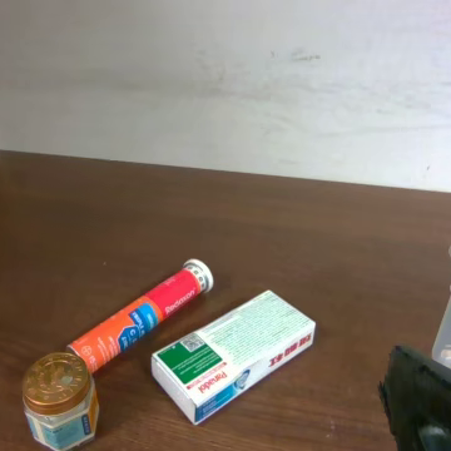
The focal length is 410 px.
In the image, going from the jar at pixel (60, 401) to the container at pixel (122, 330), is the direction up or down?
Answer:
Up
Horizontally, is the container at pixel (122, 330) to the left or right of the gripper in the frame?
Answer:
Left
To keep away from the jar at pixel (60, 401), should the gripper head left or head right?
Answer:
Right
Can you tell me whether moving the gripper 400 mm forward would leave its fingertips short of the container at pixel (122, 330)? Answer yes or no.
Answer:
No
